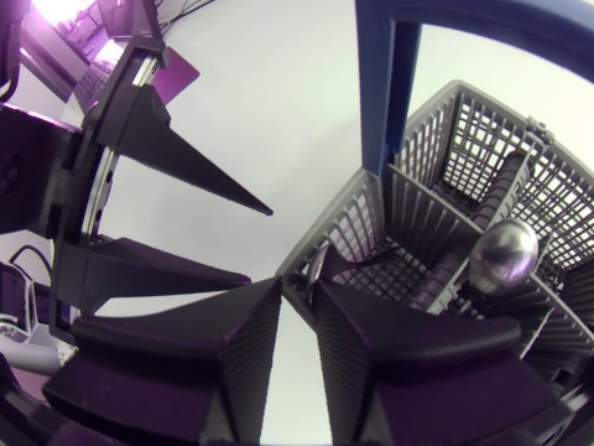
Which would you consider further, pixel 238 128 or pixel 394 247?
pixel 238 128

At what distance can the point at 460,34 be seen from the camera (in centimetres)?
28.5

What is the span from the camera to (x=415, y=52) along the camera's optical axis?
2.52 inches

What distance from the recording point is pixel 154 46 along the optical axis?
0.10 m

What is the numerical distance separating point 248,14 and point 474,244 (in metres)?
0.60

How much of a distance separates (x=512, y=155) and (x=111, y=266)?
211 mm

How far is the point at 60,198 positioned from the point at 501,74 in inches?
16.67

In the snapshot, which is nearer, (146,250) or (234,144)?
(146,250)

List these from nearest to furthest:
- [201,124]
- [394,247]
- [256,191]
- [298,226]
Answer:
[394,247] → [298,226] → [256,191] → [201,124]

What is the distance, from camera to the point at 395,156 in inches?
5.00

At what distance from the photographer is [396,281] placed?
8.08 inches

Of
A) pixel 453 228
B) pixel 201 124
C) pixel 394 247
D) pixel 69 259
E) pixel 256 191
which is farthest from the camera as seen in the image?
pixel 201 124

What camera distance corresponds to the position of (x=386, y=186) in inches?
5.52

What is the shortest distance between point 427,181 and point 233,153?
217mm

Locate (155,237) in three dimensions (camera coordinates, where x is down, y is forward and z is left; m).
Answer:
(0.019, 0.308, 0.170)

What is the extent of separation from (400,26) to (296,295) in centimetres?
10.4

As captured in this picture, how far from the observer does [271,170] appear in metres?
0.29

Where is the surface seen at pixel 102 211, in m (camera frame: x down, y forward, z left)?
(-0.005, 0.116, 0.097)

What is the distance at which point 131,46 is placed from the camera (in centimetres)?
10.1

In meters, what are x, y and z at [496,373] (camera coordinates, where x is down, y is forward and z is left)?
(0.026, 0.033, -0.033)

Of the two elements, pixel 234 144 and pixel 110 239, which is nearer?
pixel 110 239

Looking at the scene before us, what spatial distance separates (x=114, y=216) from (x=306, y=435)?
369 mm

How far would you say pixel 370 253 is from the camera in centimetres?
20.1
